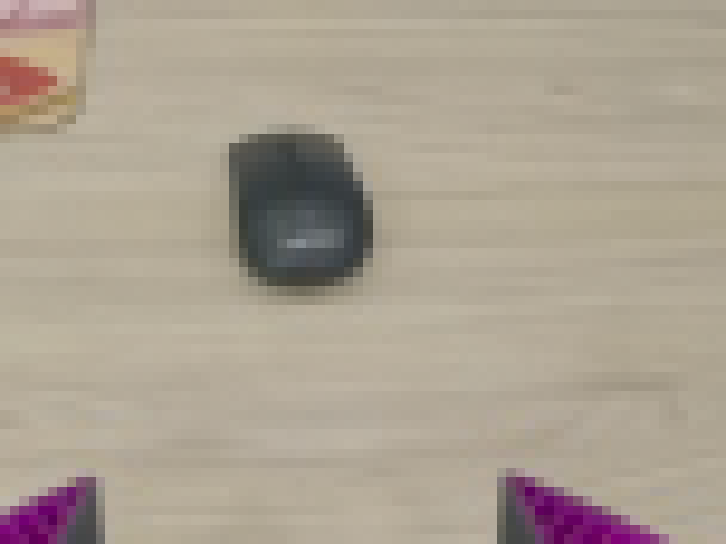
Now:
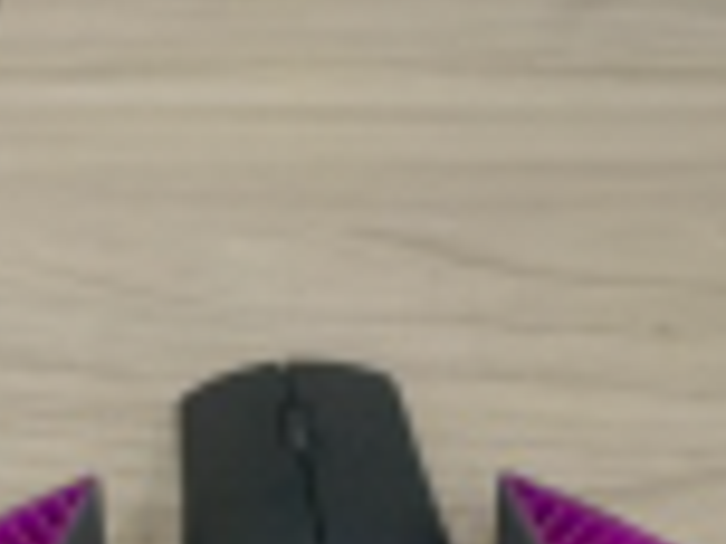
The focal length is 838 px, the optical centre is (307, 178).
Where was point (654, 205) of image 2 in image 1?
[498, 77]
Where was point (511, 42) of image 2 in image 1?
[420, 0]
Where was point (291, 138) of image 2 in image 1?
[285, 47]
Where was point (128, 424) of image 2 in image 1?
[201, 165]
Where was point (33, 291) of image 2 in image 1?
[144, 115]
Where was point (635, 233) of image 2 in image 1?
[483, 90]
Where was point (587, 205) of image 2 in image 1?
[456, 77]
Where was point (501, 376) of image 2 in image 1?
[398, 147]
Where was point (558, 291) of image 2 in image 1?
[433, 113]
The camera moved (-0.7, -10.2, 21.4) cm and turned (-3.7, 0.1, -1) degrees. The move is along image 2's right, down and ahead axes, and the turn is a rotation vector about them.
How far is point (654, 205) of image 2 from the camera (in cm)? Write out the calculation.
In image 1: (498, 77)
Lens distortion: too large to triangulate
Depth by eye ≈ 28.4 cm
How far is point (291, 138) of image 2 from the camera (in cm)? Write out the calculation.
In image 1: (285, 47)
Lens distortion: small
Without the rotation = (285, 47) rotated by (3.7, -0.1, 1) degrees = (286, -9)
Parallax in y = -9 − 138 = -147 px
Pixels from centre = -9 − 178 = -187 px
Depth = (focal length × move down − pixels from centre × move ahead) ÷ parallax = (838 × (-10.2) − (-187) × 21.4) ÷ (-147) = (-8547.6 − (-4001.8)) ÷ (-147) = -4545.8 ÷ (-147) = 30.9 cm
